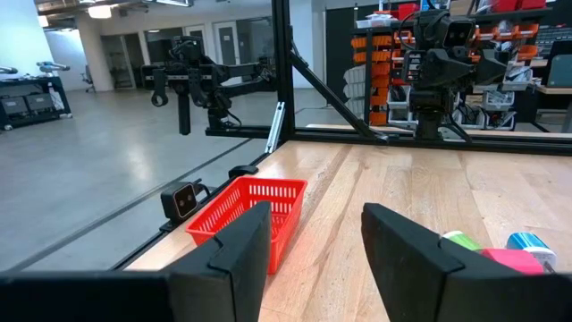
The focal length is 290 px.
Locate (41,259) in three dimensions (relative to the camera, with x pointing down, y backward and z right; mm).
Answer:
(541, -1626, -1381)

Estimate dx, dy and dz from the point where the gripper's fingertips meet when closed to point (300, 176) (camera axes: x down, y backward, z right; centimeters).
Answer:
(0.7, -45.3, 1.5)

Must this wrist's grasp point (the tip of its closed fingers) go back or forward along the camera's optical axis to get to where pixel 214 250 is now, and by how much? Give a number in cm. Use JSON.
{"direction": "back", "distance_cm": 4.2}

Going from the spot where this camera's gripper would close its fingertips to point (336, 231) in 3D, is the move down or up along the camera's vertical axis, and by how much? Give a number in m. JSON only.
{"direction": "down", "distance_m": 0.072}

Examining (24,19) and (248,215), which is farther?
(24,19)

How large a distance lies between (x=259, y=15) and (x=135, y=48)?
85.07 inches

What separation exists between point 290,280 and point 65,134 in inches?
187.05

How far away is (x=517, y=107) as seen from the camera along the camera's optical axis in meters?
1.936

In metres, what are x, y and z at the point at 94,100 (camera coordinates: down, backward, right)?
(-1.184, -5.456, -3.637)

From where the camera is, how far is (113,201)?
219.9 centimetres

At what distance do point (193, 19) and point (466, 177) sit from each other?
4945 millimetres

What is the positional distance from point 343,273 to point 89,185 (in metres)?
2.790

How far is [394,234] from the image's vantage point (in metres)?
0.079

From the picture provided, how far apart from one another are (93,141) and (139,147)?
80.2 centimetres

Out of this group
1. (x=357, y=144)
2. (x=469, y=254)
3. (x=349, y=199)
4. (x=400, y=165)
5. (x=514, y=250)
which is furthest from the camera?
(x=357, y=144)

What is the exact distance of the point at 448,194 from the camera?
0.462 meters

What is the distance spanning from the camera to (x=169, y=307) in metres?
0.037

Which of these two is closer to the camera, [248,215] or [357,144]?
[248,215]

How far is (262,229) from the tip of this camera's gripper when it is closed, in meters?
0.030

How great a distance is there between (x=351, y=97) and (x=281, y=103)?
2181mm

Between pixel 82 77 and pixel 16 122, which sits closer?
pixel 16 122

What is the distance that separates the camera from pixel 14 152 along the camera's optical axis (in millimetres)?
3401

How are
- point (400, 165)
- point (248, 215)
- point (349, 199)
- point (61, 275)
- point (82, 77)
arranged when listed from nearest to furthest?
1. point (61, 275)
2. point (248, 215)
3. point (349, 199)
4. point (400, 165)
5. point (82, 77)

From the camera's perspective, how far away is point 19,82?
4092 millimetres

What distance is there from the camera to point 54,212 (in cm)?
211.1

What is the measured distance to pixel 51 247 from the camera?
1661 millimetres

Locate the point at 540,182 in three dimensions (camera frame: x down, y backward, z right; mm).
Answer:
(32, -481, 421)
